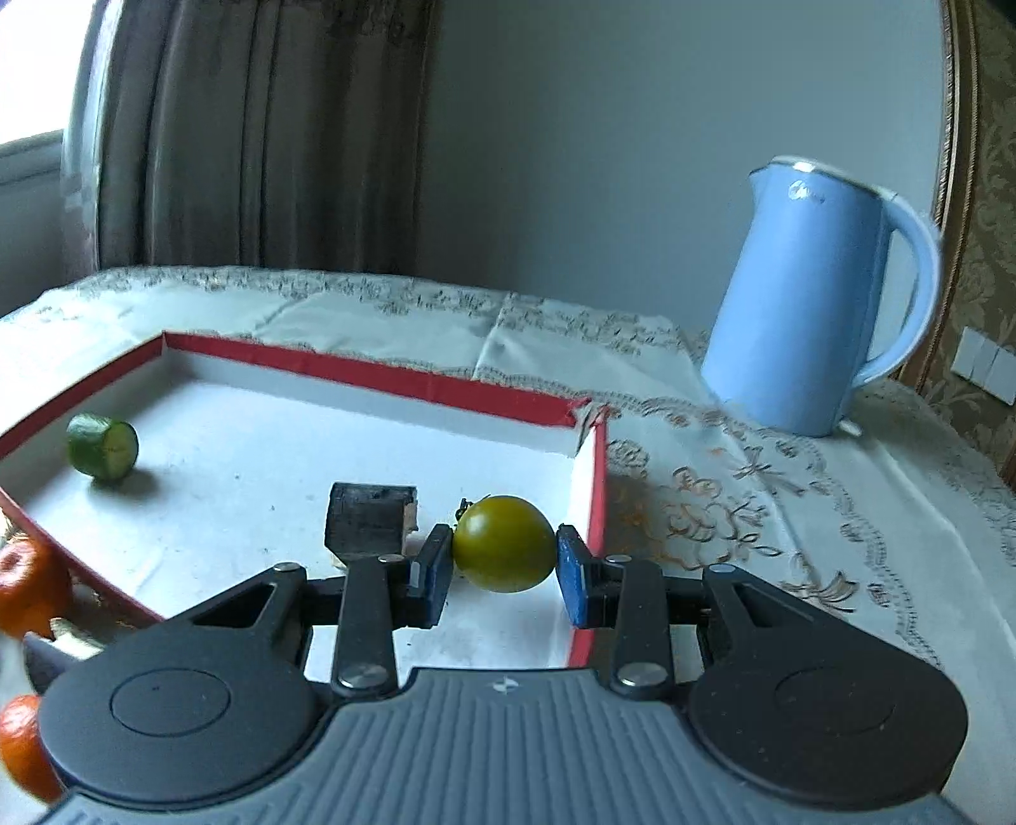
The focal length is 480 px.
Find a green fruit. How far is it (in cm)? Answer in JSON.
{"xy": [502, 542], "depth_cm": 12.8}
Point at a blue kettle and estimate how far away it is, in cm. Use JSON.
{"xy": [795, 325], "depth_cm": 33.4}
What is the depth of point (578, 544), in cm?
11.4
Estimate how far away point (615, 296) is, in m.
1.105
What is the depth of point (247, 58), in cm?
62.1
